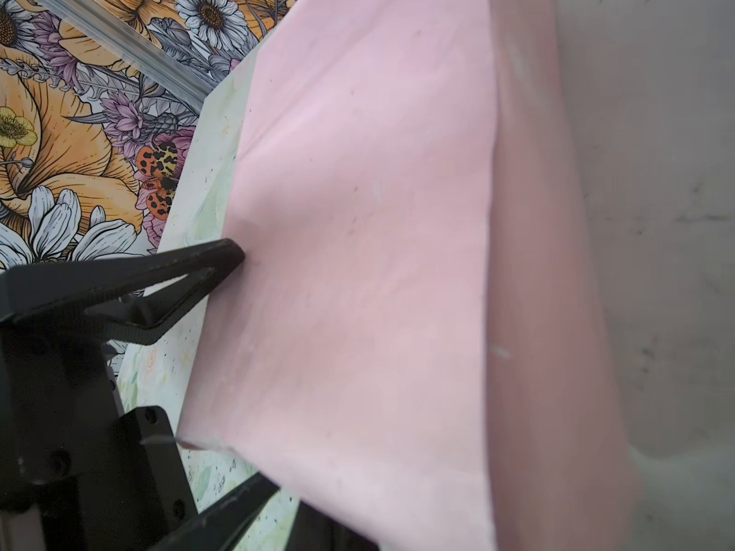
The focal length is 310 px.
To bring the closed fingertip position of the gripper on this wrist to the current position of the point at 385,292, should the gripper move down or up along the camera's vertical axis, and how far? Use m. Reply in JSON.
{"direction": "up", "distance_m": 0.052}

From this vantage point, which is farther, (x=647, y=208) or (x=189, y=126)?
(x=189, y=126)

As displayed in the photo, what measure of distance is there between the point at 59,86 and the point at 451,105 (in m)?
0.754

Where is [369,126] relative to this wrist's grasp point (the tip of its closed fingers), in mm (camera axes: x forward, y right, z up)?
(1, 13, 95)

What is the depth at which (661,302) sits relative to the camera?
106 mm

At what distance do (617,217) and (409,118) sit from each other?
0.284 feet

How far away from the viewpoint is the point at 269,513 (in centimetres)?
18.0

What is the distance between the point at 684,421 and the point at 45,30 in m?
0.855

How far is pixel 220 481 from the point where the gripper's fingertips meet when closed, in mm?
194

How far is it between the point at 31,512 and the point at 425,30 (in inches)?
6.87

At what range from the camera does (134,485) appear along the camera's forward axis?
109 mm

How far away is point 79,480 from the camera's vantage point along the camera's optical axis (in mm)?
90

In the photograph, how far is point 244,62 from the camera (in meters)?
0.485

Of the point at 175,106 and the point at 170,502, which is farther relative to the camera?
the point at 175,106

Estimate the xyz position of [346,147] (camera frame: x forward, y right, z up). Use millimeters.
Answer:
(97, -7, 36)

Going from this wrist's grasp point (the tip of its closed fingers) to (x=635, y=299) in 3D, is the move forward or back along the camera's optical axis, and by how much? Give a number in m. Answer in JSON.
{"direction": "forward", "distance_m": 0.019}

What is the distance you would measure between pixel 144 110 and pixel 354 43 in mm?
697

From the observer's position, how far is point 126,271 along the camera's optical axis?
0.105 m

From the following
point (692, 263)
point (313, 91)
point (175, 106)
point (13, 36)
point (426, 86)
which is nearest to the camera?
point (426, 86)

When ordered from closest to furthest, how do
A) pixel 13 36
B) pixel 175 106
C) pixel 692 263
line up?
pixel 692 263 → pixel 13 36 → pixel 175 106

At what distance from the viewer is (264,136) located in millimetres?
147

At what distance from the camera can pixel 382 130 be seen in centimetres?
8.5

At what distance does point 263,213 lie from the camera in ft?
0.417

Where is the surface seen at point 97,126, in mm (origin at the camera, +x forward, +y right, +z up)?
(533, -508, 263)

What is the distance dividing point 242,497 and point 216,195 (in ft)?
1.320

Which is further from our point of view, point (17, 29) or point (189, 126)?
point (189, 126)

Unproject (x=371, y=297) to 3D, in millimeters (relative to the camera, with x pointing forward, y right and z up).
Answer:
(60, 0, -4)
